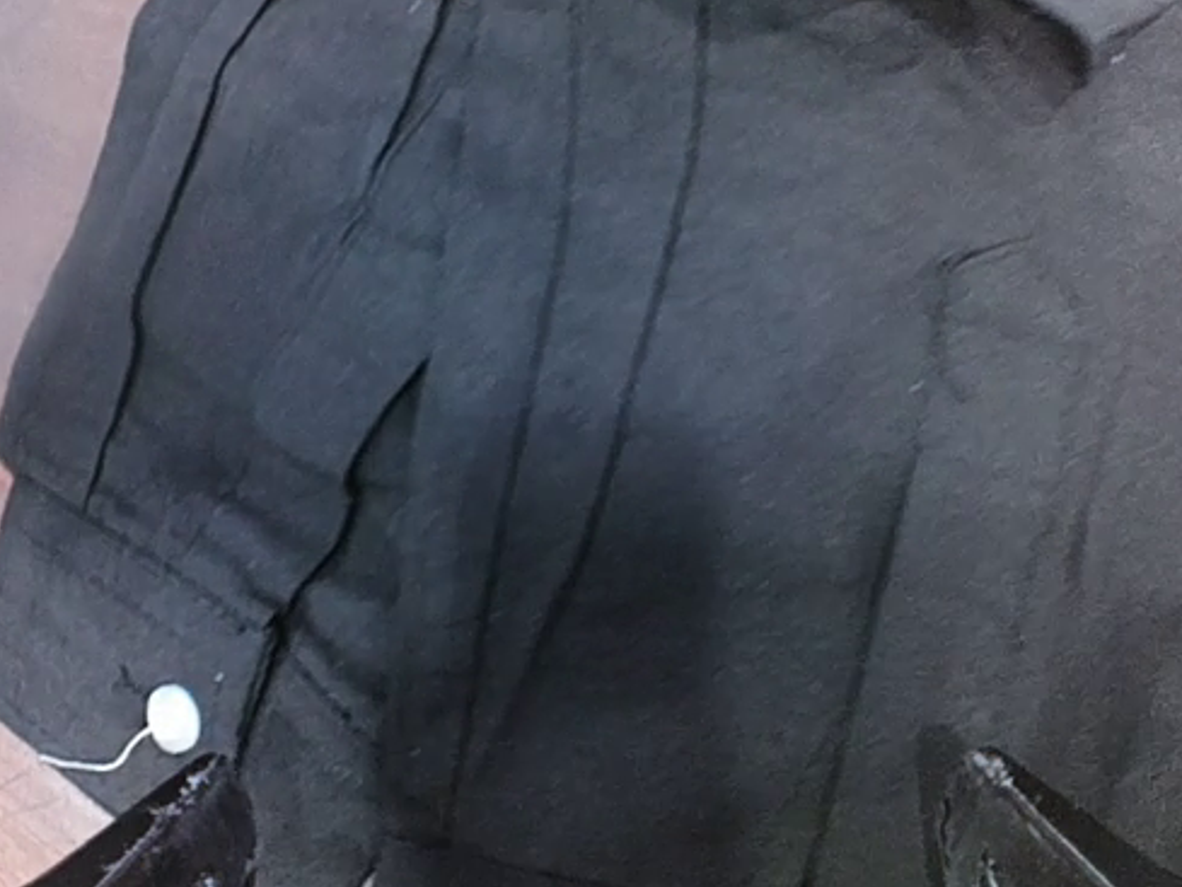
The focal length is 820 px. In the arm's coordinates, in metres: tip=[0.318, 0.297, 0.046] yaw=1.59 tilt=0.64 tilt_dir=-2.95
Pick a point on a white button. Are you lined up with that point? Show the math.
White button: pixel (170, 709)
Going straight down, the gripper lands at: (615, 782)
Offset right in the picture ~ -0.076 m
Offset up in the picture ~ 0.005 m
Picture right, in the arm's axes = (cos(yaw), sin(yaw)) = (cos(1.59), sin(1.59)) = (-0.019, 1.000)
Picture up, in the arm's axes = (-sin(yaw), cos(yaw)) = (-1.000, -0.019)
Move = offset right * picture right + offset up * picture up = -0.076 * (-0.019, 1.000) + 0.005 * (-1.000, -0.019) = (-0.004, -0.076) m
Target = tip + move = (0.318, 0.297) + (-0.004, -0.076) = (0.314, 0.221) m
Length of the move = sqrt((-0.004)**2 + (-0.076)**2) = 0.076 m
Lined up (within 0.02 m)? 0.076 >= 0.02, so no
